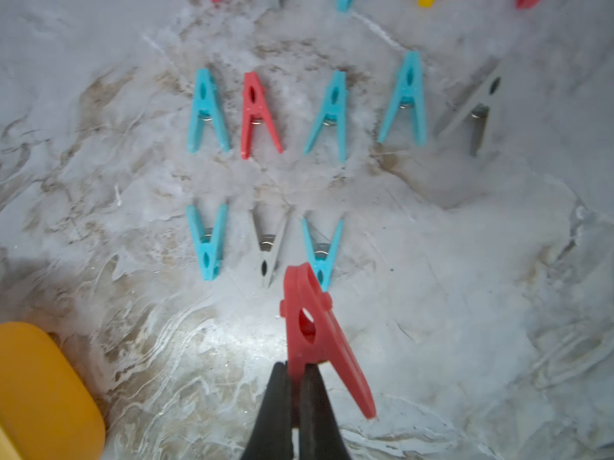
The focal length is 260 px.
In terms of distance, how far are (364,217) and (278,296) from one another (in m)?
0.087

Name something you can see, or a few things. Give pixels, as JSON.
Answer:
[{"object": "red clothespin", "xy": [312, 331]}]

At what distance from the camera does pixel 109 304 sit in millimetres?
216

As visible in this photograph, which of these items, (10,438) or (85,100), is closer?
(10,438)

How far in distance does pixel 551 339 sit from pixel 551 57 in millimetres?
180

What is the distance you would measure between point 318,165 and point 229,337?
0.147m

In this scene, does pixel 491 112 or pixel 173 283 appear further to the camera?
pixel 173 283

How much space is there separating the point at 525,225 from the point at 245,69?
22.6 centimetres

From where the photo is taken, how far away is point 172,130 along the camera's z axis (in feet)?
0.650

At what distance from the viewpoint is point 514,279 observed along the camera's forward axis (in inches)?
7.48

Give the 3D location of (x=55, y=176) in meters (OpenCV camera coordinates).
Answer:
(-0.212, -0.042, 0.209)

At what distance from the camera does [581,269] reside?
0.186 metres

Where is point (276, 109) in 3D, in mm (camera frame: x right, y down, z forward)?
(-23, -84, 191)

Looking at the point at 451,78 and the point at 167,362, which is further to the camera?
the point at 167,362

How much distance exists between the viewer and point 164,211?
0.205 metres

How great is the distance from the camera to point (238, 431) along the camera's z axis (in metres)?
0.218

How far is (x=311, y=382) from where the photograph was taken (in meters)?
0.081

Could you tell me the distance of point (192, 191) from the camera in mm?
202
